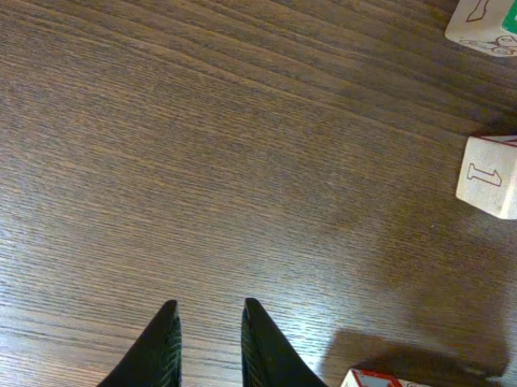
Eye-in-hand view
**Question:** Compute the distance along the gripper's forward axis from the finger tips to the block at [508, 173]. [cm] Roughly is fine. Number only.
**Answer:** 6

**Question:** up/down in my cam frame to face the block at [508, 173]
**Answer:** up

**Question:** If you want to line up with the block at [508, 173], is it a left or a right move?
**Answer:** right

